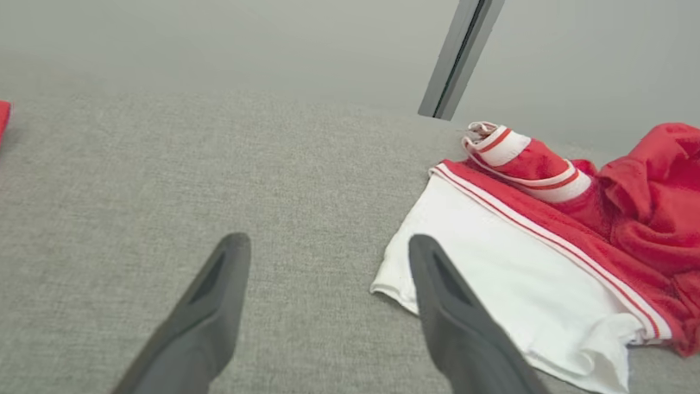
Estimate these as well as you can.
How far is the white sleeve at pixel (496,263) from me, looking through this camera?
~9.1 inches.

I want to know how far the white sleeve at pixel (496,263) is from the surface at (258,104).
~8.7 inches.

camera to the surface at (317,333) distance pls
~6.9 inches.

